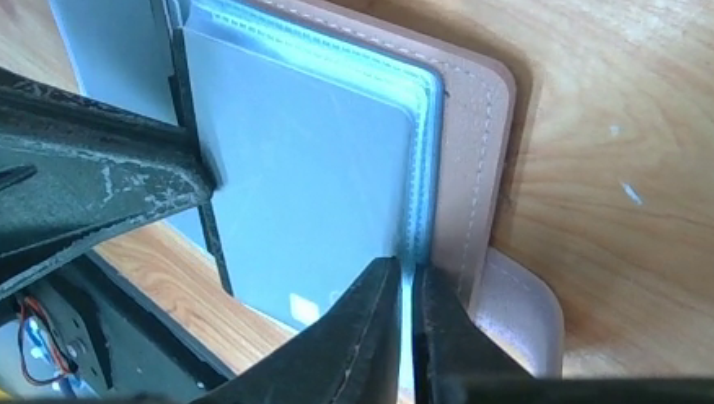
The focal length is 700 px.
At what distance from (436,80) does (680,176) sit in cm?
4.3

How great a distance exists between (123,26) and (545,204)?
115 mm

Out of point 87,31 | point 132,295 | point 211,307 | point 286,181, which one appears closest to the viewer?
point 286,181

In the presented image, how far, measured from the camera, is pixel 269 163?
0.161 meters

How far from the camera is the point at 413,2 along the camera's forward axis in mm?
123

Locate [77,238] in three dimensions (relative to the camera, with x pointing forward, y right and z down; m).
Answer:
(0.167, -0.063, 0.008)

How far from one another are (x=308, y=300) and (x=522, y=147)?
0.267 ft

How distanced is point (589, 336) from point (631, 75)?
0.179 feet

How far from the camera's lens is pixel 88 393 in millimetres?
453

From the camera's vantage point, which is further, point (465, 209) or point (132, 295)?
point (132, 295)

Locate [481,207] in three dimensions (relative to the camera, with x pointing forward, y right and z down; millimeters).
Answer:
(128, 23, 1)

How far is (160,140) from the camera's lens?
0.164m

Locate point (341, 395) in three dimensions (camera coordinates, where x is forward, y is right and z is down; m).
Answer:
(0.082, -0.002, 0.022)

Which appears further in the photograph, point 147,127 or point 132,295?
point 132,295

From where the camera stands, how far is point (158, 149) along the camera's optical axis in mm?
160

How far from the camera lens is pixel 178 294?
0.278m

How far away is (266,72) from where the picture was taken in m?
0.145

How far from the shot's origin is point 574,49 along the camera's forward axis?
104mm

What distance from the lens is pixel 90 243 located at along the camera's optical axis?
0.168 m

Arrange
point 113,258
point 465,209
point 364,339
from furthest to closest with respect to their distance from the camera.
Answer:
point 113,258 → point 465,209 → point 364,339

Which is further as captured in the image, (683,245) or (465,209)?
(465,209)

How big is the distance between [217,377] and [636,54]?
0.251 meters

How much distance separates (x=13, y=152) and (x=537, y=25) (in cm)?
10.7
